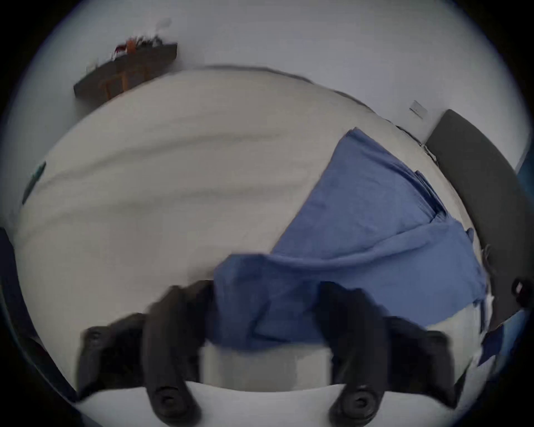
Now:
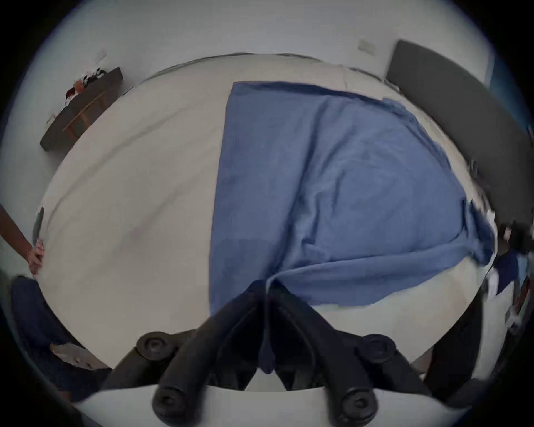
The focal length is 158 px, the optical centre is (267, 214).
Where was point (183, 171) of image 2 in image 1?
[264, 238]
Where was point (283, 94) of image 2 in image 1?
[363, 149]
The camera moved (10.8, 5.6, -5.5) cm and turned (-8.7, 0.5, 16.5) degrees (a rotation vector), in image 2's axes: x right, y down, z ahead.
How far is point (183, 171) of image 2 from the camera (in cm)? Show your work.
Match in image 1: (264, 238)
Lens distortion: too large to triangulate
Estimated depth: about 18.2 cm
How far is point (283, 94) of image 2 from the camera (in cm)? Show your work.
Match in image 1: (363, 149)
Lens distortion: too large to triangulate
Estimated depth: about 30.1 cm
